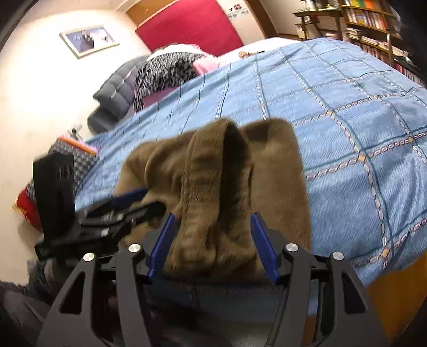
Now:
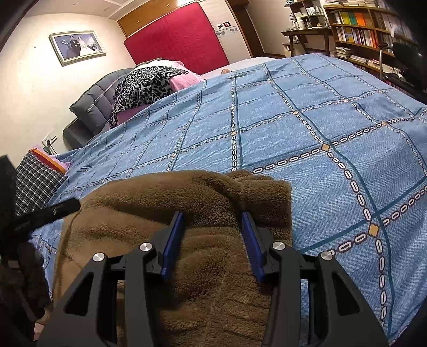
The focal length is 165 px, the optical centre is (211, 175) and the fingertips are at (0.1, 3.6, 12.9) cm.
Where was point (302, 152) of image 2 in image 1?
[313, 116]
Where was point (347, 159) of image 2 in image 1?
[343, 119]
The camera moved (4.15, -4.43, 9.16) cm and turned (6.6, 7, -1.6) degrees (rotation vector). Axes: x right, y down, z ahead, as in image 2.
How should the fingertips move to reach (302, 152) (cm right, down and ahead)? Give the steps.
Same point in image 1: (313, 116)
Lens distortion: too large to triangulate
Depth ≈ 19.1 cm
Right of the camera ≈ 12.0 cm
Down from the camera ≈ -3.0 cm
Offset = (right, down, depth) − fingertips = (12.0, -3.0, 19.1) − (0.1, 3.6, 12.9) = (11.9, -6.6, 6.2) cm
Between the fingers? no
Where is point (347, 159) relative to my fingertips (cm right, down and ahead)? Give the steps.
Same point in image 1: (343, 119)
Lens distortion: too large to triangulate
Depth ≈ 14.0 cm
Right of the camera ≈ 15.6 cm
Down from the camera ≈ -1.8 cm
Offset = (right, down, depth) − fingertips = (15.6, -1.8, 14.0) − (0.1, 3.6, 12.9) = (15.5, -5.4, 1.1) cm
Between the fingers? no
